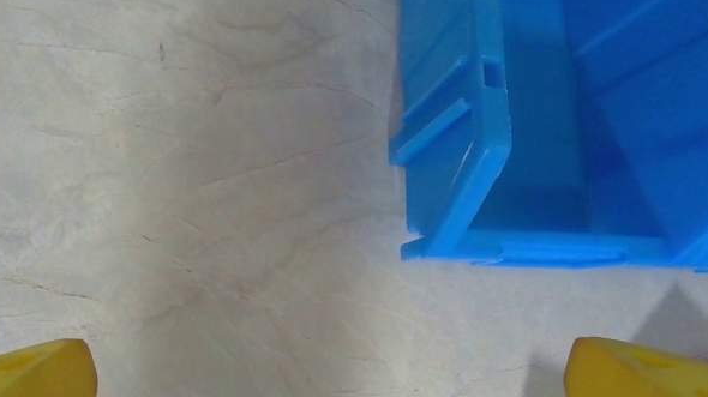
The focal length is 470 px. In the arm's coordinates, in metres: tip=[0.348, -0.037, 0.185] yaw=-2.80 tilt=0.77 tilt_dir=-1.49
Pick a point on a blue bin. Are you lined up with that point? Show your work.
Blue bin: pixel (555, 144)
Where the gripper would land if lowered straight down: (253, 340)
Error right in the image ~ 0.196 m
Error up in the image ~ 0.122 m
Image right, in the arm's axes = (cos(yaw), sin(yaw)) = (cos(-2.80), sin(-2.80)) = (-0.942, -0.335)
Image up, in the arm's axes = (-sin(yaw), cos(yaw)) = (0.335, -0.942)
Move = error right * image right + error up * image up = 0.196 * (-0.942, -0.335) + 0.122 * (0.335, -0.942) = (-0.144, -0.181) m
Target = tip + move = (0.348, -0.037) + (-0.144, -0.181) = (0.204, -0.218) m
Distance to move = sqrt((-0.144)**2 + (-0.181)**2) = 0.231 m
Lined up (within 0.02 m)? 0.231 >= 0.02, so no
